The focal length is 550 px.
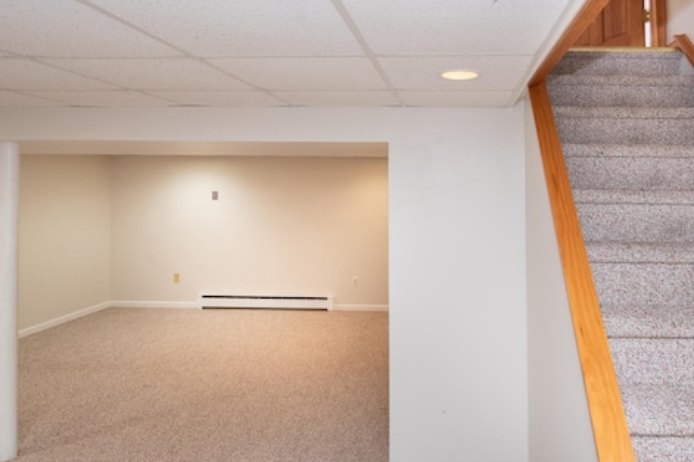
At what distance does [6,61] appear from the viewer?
2088 millimetres

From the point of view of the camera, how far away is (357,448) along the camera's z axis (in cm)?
344

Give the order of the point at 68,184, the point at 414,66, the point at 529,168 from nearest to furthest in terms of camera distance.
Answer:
the point at 414,66 < the point at 529,168 < the point at 68,184

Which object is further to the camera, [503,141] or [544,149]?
[503,141]

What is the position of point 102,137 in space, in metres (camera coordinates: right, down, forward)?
(-1.42, -0.54, 3.16)

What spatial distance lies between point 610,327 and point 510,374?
3.62 ft

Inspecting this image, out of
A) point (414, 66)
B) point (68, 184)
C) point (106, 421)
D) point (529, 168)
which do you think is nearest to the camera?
point (414, 66)

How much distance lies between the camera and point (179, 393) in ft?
14.2

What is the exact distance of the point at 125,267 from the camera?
24.8 feet

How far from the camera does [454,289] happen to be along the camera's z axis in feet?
10.0

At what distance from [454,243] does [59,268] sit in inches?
206

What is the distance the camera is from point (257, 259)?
7486 millimetres

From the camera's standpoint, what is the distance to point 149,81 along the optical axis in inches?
96.7

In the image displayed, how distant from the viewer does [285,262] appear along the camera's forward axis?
24.5 ft

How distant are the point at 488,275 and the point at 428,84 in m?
1.14

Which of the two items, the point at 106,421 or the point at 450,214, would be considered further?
the point at 106,421

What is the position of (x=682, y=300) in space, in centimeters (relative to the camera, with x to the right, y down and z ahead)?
(134, 28, 225)

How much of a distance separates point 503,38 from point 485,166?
1268 millimetres

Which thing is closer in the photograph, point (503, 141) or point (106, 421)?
point (503, 141)

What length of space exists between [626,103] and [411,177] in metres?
1.41

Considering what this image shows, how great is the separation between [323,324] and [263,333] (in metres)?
0.79

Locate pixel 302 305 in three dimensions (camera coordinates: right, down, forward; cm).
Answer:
(-60, 100, 742)

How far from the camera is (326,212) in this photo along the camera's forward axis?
7.42 meters
